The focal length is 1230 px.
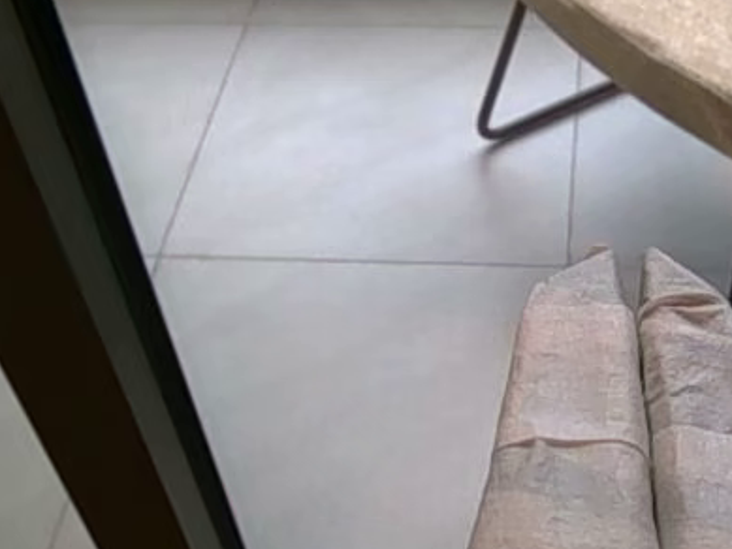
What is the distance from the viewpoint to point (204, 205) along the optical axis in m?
1.84

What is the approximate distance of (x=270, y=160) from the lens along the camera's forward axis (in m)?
1.89

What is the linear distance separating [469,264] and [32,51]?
39.48 inches

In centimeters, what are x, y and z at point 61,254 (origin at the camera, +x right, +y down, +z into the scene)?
(-18.1, -0.9, 78.9)

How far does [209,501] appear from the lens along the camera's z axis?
1052mm

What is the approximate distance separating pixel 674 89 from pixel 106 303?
737 millimetres

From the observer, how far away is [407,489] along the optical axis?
4.689 ft

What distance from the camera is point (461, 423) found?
58.32 inches

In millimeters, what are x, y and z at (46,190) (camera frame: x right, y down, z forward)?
(-182, -46, 759)

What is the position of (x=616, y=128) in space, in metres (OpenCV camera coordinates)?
(0.379, -0.212, 1.822)

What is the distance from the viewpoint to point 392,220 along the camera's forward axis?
5.777 ft

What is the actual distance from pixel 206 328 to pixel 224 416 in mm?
152

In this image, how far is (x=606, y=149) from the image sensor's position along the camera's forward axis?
179.6 centimetres

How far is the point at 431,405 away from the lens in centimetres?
151.6

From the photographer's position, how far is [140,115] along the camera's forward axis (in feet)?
6.57
